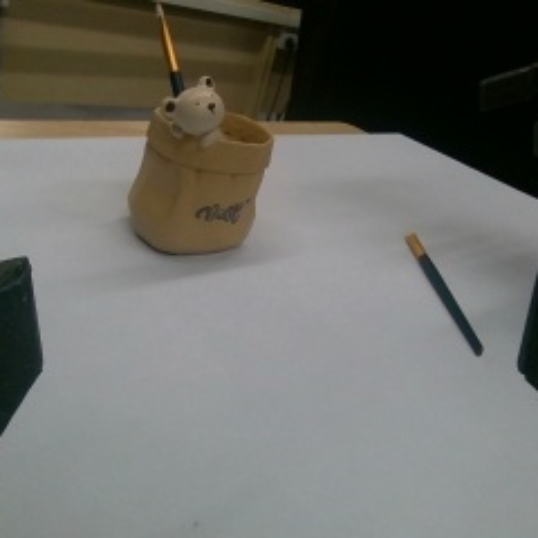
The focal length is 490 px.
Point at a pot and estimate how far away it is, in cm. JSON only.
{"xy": [198, 187], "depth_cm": 28.3}
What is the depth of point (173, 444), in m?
0.191
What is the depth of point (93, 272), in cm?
27.5
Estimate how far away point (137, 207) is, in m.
0.304
